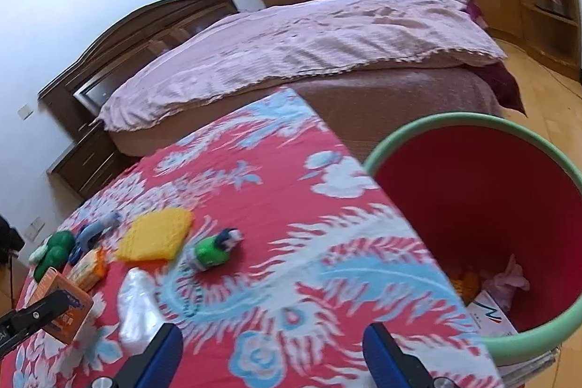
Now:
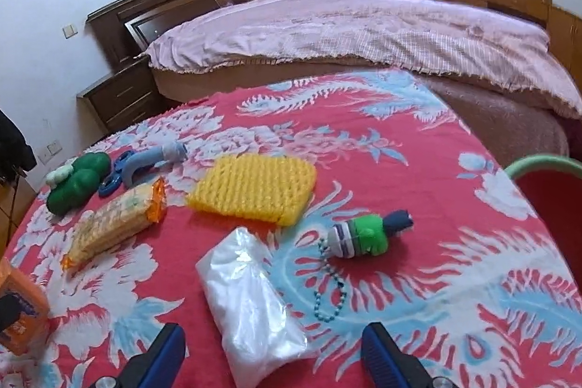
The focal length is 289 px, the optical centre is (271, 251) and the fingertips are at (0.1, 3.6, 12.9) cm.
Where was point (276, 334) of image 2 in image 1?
[150, 329]
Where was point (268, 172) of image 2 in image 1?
[157, 224]
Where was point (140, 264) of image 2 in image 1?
[96, 306]
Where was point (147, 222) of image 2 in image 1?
[97, 277]
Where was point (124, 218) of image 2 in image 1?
[81, 278]
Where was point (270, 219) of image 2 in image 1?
[160, 257]
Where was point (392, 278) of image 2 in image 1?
[232, 277]
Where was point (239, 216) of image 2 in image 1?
[144, 259]
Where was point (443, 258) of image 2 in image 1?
[271, 253]
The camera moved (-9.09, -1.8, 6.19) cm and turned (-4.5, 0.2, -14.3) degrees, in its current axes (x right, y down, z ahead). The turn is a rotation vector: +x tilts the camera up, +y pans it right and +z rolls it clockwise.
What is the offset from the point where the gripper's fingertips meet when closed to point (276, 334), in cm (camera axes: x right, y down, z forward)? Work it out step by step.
Same point in image 1: (150, 329)
Lens distortion: too large to triangulate
Depth by eye ~ 11.3 cm
Right of the camera ~ 0.2 cm
Down from the camera ~ 3.4 cm
Offset = (right, down, depth) - fingertips = (0.2, 3.4, 11.3) - (0.1, 3.6, 12.9) = (0.1, -0.2, -1.6) cm
Between the fingers? yes
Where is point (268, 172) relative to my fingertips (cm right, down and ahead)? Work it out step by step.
Same point in image 1: (157, 224)
Lens distortion: too large to triangulate
Depth by eye ~ 18.6 cm
Right of the camera = (x - centre x) * depth / focal length = (268 - 271) * 18.6 / 289 = -0.2 cm
Down from the camera = (y - centre y) * depth / focal length = (172 - 251) * 18.6 / 289 = -5.1 cm
Offset = (right, down, depth) - fingertips = (-0.2, -5.1, 18.6) - (0.1, 3.6, 12.9) = (-0.3, -8.7, 5.7) cm
Between the fingers? no
